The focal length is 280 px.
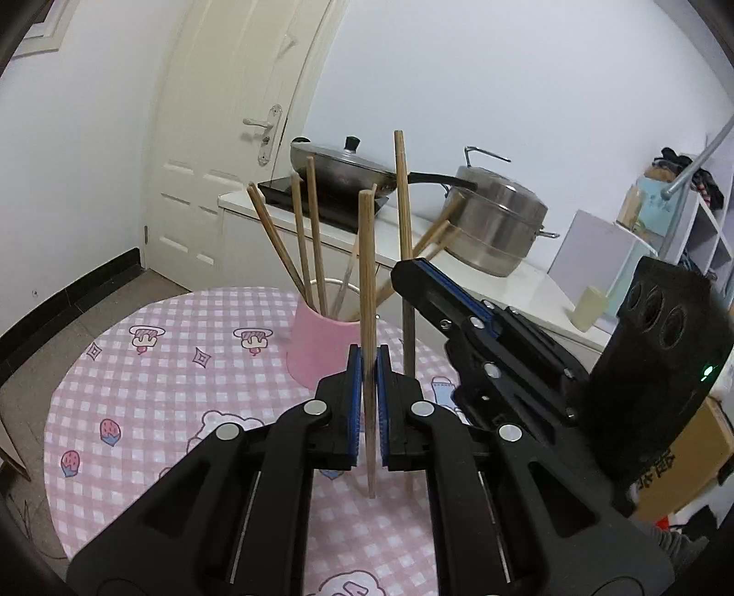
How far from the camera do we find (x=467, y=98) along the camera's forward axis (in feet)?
2.569

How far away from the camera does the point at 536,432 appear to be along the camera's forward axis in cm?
7.4

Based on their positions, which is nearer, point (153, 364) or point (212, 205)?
point (153, 364)

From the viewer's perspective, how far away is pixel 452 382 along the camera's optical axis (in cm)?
39.0

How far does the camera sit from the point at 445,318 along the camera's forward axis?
0.124 metres

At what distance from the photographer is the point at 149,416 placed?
0.640 feet

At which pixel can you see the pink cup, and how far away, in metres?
(312, 344), 0.281 metres

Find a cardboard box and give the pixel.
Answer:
[688, 463]

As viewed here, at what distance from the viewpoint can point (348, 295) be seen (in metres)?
0.331

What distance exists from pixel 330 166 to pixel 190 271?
1135 millimetres

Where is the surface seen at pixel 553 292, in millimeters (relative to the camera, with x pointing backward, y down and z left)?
(-789, 30, -598)

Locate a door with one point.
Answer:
[230, 138]

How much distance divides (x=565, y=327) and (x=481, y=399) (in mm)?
648

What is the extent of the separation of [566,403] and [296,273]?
22.8 cm

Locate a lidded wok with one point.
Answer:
(340,170)

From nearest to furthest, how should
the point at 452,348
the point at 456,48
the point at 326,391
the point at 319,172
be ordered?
the point at 326,391 → the point at 452,348 → the point at 319,172 → the point at 456,48

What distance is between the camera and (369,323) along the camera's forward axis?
0.428 feet

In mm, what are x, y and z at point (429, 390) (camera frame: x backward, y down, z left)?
(-363, 147, -82)

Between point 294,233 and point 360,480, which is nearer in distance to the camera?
point 360,480

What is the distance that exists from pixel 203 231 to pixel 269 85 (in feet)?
2.426

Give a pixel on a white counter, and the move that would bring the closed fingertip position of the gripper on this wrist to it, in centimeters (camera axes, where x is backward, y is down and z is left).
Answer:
(519, 284), offset (-57.7, -3.0, -41.2)

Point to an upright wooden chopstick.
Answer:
[366, 257]

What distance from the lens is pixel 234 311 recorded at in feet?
1.233
